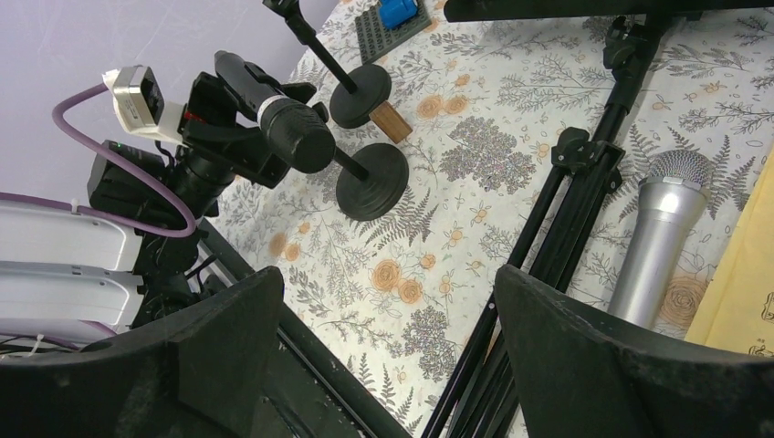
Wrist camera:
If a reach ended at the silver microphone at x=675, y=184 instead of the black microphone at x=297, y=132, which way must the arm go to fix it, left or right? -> left
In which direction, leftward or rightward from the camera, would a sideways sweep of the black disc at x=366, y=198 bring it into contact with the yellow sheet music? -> rightward
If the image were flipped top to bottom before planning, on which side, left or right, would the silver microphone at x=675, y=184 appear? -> right
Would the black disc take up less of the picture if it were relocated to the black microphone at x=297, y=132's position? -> no
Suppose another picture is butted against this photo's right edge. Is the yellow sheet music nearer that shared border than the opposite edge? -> yes
